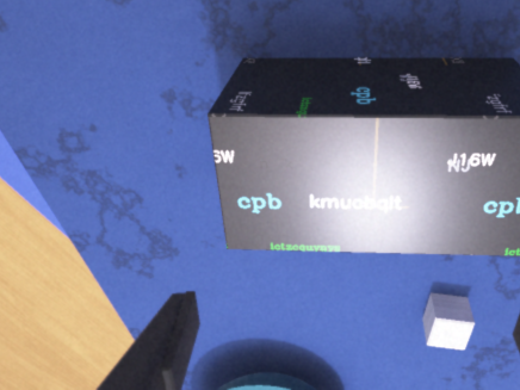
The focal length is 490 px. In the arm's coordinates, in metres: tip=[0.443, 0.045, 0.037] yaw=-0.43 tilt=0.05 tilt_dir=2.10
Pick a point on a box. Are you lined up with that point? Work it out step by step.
Box: pixel (384, 155)
Where the gripper would land: (355, 163)
Error right in the picture ≈ 0.011 m
Error up in the picture ≈ 0.005 m
Picture right, in the arm's axes = (cos(yaw), sin(yaw)) = (cos(-0.43), sin(-0.43)) = (0.909, -0.417)
Picture up, in the arm's axes = (-sin(yaw), cos(yaw)) = (0.417, 0.909)
Move = error right × picture right + error up × picture up = 0.011 × (0.909, -0.417) + 0.005 × (0.417, 0.909) = (0.012, 0.000) m
New position = tip + move = (0.443, 0.045) + (0.012, 0.000) = (0.455, 0.045) m
Distance to move = √(0.012² + 0.000²) = 0.012 m
Lined up (within 0.02 m)? 0.012 < 0.02, so yes
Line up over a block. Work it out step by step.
Block: pixel (447, 321)
Where the gripper would land: (355, 163)
Error right in the picture ≈ 0.063 m
Error up in the picture ≈ -0.127 m
Picture right, in the arm's axes = (cos(yaw), sin(yaw)) = (cos(-0.43), sin(-0.43)) = (0.909, -0.417)
Picture up, in the arm's axes = (-sin(yaw), cos(yaw)) = (0.417, 0.909)
Move = error right × picture right + error up × picture up = 0.063 × (0.909, -0.417) + (-0.127) × (0.417, 0.909) = (0.004, -0.142) m
New position = tip + move = (0.443, 0.045) + (0.004, -0.142) = (0.447, -0.097) m
Distance to move = √(0.004² + (-0.142)²) = 0.142 m
Lined up to begin with (within 0.02 m)? 0.142 ≥ 0.02, so no
